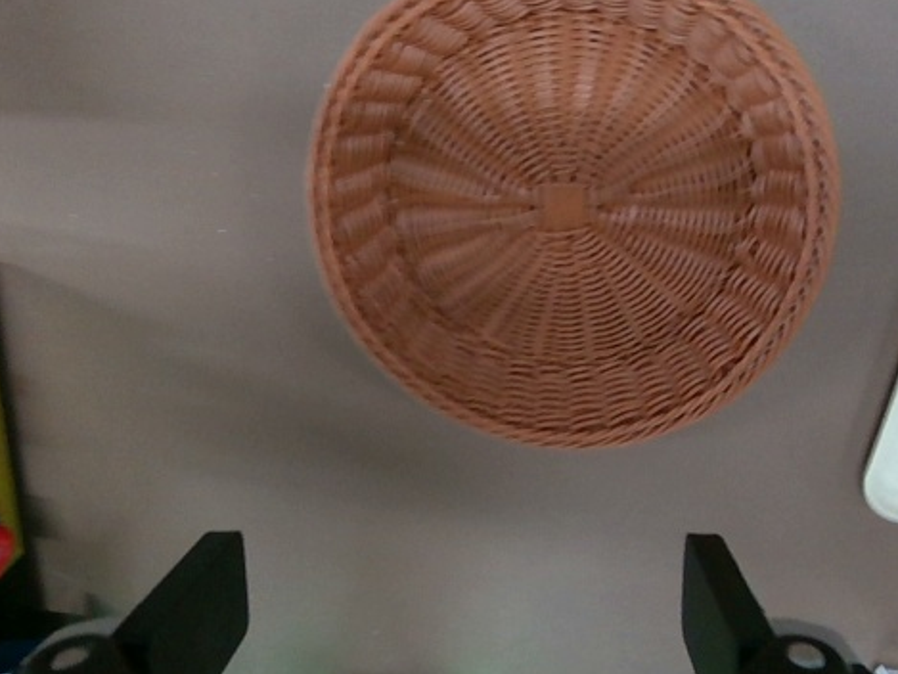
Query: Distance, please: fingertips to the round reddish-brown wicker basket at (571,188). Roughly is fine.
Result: 0.31 m.
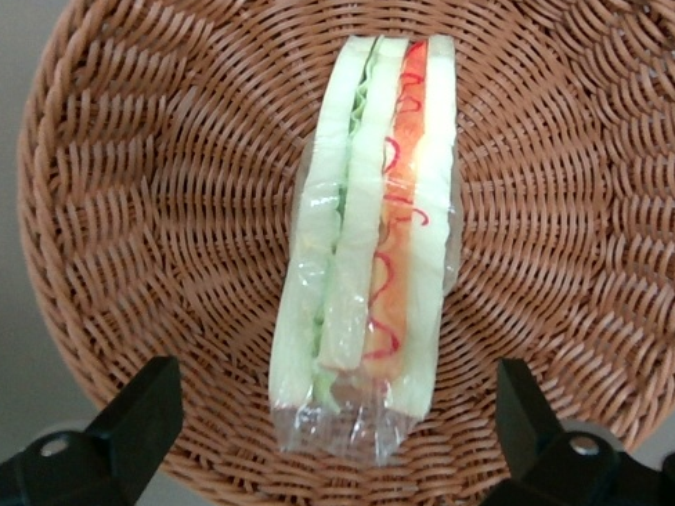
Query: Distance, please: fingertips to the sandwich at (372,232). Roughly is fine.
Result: 0.04 m.
